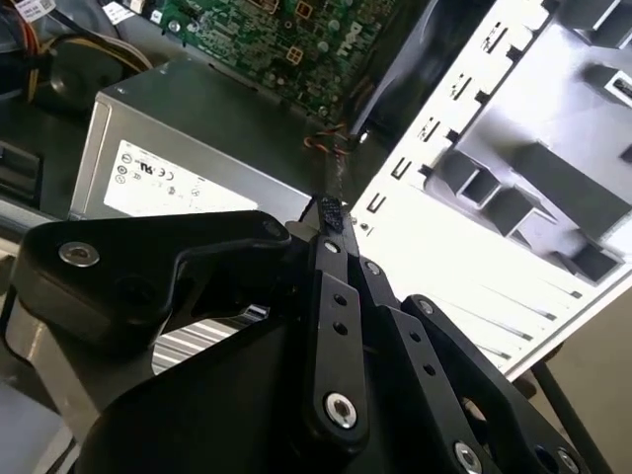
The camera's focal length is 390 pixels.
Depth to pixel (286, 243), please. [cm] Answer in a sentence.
It's 11.4 centimetres away.
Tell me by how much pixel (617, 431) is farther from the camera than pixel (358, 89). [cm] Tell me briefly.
About 181.4 centimetres.
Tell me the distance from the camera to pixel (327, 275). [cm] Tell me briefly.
Depth: 10.1 centimetres.
